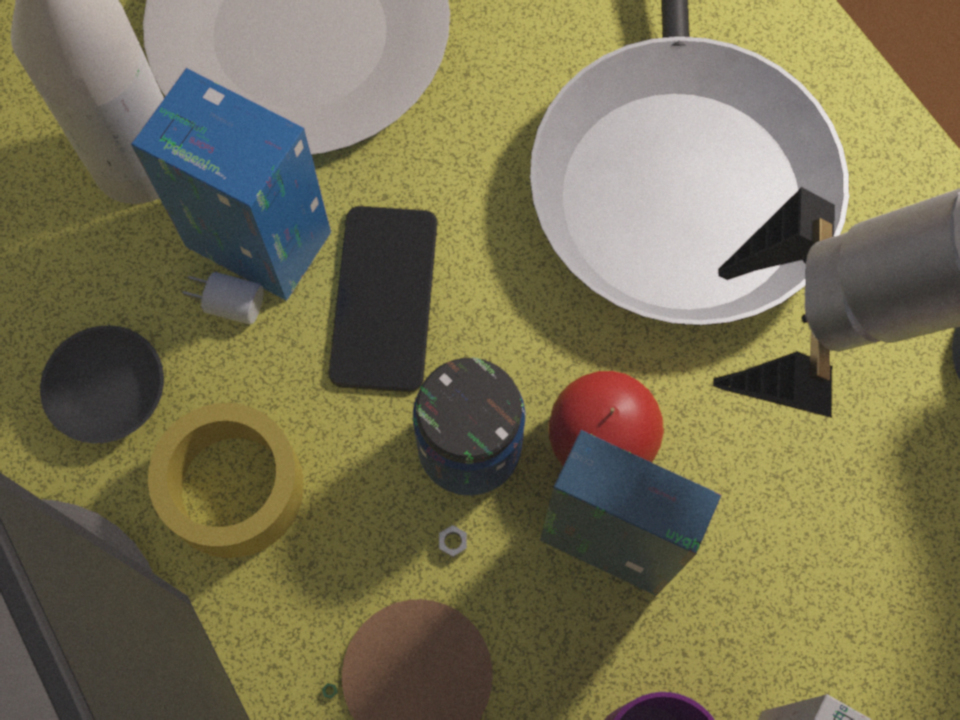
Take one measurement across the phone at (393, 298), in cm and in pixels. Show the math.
Physical size ≈ 7.1 cm
Opposite edges: (337, 294), (430, 302)
Apparent size = √((430 - 337)² + (302 - 294)²) = 93 px
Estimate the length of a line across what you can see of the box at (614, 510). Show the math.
Physical size ≈ 9.1 cm
Opposite edges: (556, 484), (698, 549)
Apparent size = √((698 - 556)² + (549 - 484)²) = 156 px
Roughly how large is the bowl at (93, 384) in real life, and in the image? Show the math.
Physical size ≈ 9.0 cm
Opposite edges: (40, 384), (163, 384)
Apparent size = 163 - 40 = 123 px
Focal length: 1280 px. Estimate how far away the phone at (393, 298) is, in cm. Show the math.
Depth = focal length × physical size / apparent size = 1280 × 7.1 / 93 = 97.7 cm
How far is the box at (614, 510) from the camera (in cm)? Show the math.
Depth = focal length × physical size / apparent size = 1280 × 9.1 / 156 = 74.7 cm
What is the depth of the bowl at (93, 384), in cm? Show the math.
Depth = focal length × physical size / apparent size = 1280 × 9.0 / 123 = 93.7 cm
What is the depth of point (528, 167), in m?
1.020
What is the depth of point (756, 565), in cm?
92.1
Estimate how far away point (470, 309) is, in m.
0.982
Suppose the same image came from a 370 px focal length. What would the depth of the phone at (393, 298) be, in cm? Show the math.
Depth = focal length × physical size / apparent size = 370 × 7.1 / 93 = 28.2 cm
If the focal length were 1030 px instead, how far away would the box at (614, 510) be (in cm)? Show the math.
Depth = focal length × physical size / apparent size = 1030 × 9.1 / 156 = 60.1 cm
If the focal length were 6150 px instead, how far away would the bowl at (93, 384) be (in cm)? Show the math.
Depth = focal length × physical size / apparent size = 6150 × 9.0 / 123 = 450.0 cm
